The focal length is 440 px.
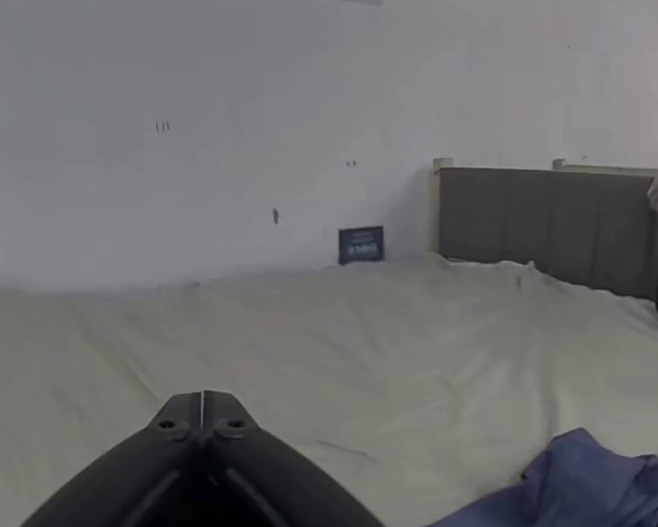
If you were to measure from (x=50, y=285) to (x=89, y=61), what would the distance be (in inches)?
25.50

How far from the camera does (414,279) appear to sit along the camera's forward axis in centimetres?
121.4

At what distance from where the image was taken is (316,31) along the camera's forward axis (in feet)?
4.24

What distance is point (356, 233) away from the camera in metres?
1.49

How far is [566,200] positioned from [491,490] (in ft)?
2.70

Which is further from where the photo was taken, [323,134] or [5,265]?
[323,134]

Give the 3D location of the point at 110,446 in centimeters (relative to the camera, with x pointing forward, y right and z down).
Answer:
(45.9, -24.4, 22.8)

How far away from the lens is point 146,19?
1039mm

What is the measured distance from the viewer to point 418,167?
1569mm

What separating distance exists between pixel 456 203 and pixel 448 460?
1.05m

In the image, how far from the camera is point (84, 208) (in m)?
1.07

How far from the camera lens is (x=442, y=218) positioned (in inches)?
58.92

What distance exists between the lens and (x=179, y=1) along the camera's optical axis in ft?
3.52

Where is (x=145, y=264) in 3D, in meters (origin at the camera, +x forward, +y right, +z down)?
(1.178, -0.515, 0.009)

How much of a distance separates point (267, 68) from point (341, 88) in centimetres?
25.8

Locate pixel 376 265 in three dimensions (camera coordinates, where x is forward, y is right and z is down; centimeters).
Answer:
(137.8, 14.6, 0.6)

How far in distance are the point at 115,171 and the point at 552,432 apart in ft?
3.76

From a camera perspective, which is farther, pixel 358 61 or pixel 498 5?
pixel 498 5

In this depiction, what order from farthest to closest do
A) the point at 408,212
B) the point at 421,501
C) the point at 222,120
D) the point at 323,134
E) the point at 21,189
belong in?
the point at 408,212 > the point at 323,134 > the point at 222,120 > the point at 21,189 > the point at 421,501

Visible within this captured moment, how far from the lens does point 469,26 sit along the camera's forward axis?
5.244 feet

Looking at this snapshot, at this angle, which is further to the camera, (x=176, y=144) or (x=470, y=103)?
(x=470, y=103)

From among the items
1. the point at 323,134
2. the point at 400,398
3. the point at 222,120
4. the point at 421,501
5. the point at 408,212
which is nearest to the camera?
the point at 421,501

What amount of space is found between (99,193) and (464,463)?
1069 mm
